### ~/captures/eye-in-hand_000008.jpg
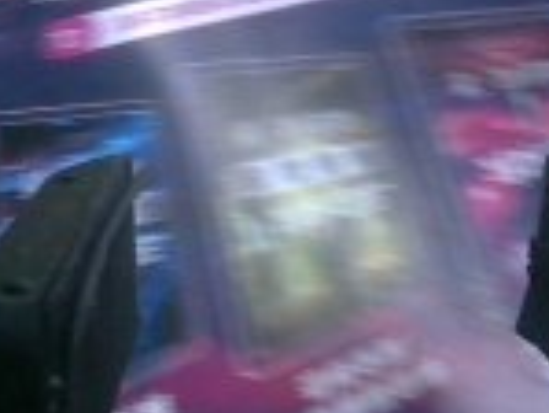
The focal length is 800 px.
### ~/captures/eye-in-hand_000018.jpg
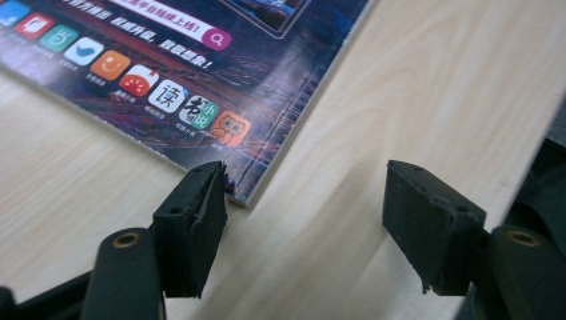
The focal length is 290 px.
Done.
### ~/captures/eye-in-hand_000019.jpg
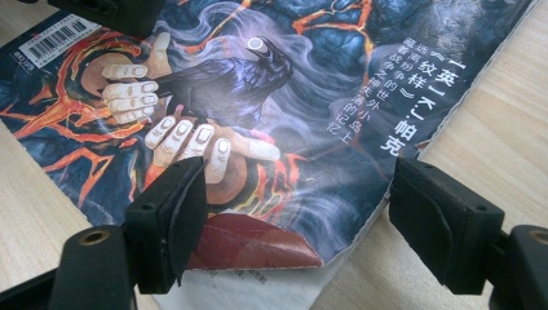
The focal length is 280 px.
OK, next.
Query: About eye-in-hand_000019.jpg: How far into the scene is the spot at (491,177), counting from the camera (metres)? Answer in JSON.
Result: {"estimate_m": 0.115}
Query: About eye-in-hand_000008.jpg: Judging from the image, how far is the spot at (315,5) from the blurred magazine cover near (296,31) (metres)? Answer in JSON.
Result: {"estimate_m": 0.008}
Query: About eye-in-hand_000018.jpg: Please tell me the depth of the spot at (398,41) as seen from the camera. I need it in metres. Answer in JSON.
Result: {"estimate_m": 0.144}
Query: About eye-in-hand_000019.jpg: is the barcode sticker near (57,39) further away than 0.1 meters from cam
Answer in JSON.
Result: {"estimate": true}
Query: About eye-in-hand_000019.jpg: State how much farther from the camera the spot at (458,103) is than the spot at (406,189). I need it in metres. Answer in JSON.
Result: {"estimate_m": 0.036}
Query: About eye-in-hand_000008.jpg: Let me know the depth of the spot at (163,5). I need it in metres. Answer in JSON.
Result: {"estimate_m": 0.190}
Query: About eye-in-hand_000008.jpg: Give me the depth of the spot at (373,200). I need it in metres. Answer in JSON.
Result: {"estimate_m": 0.169}
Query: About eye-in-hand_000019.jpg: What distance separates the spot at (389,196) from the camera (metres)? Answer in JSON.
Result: {"estimate_m": 0.097}
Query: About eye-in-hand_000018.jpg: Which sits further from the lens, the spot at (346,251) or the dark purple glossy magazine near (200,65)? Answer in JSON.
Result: {"estimate": "dark purple glossy magazine near (200,65)"}
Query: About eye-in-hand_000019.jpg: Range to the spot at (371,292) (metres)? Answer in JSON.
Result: {"estimate_m": 0.101}
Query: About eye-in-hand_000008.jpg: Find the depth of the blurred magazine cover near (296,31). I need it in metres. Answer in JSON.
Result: {"estimate_m": 0.184}
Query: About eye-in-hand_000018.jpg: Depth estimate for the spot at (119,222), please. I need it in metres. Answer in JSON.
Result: {"estimate_m": 0.108}
